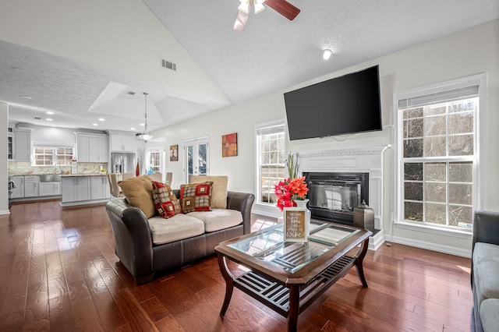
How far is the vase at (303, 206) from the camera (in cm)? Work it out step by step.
Endpoints: (301, 199), (307, 237)
Physical span: about 31.8 cm
Span in pixels = sqrt((307 - 301)^2 + (237 - 199)^2) = 38 px
Focal length: about 220 px
Depth = focal length * physical span / span in pixels = 220 * 31.8 / 38 = 184.1 cm
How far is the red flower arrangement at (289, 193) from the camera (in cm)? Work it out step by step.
Endpoints: (276, 196), (308, 187)
Physical span: about 27.7 cm
Span in pixels = sqrt((308 - 276)^2 + (196 - 187)^2) = 33 px
Depth = focal length * physical span / span in pixels = 220 * 27.7 / 33 = 184.7 cm
